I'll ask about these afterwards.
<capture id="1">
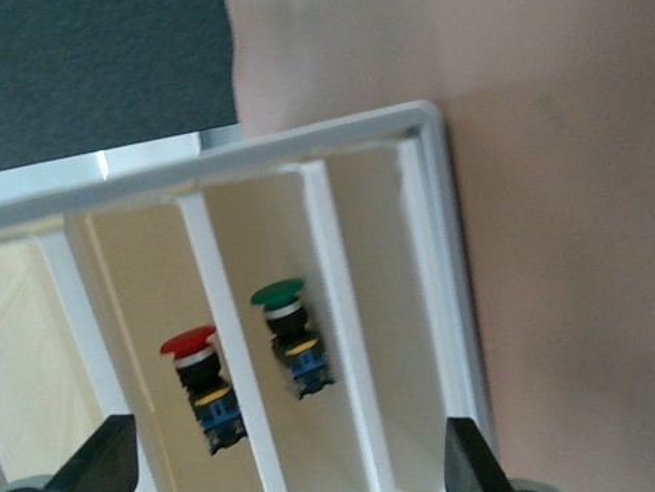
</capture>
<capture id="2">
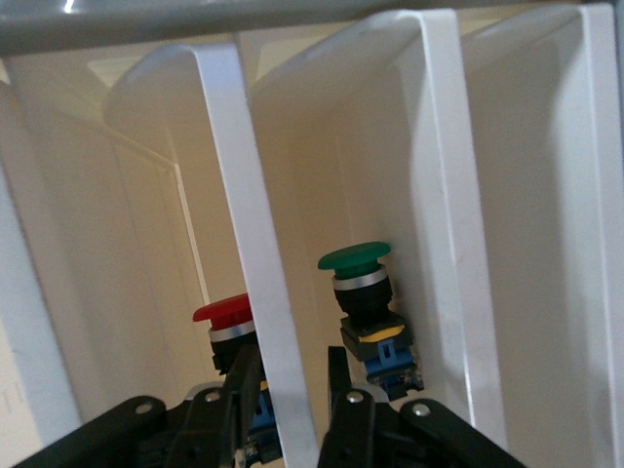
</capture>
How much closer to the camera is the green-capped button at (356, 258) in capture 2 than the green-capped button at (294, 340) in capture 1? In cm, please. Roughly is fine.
17 centimeters
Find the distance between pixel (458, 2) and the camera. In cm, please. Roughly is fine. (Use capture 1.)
28 centimeters
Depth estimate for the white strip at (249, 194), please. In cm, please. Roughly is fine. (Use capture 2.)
11 centimeters
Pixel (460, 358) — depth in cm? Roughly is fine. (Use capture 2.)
13 centimeters
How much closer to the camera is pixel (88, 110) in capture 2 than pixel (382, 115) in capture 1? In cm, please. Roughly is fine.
15 centimeters
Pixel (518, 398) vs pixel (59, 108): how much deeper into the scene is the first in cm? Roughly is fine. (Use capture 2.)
8 centimeters
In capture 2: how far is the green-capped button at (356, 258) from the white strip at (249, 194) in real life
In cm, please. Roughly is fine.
9 centimeters
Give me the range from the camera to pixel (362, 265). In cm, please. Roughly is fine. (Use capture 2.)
19 centimeters
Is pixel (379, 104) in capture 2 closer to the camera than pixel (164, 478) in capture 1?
Yes
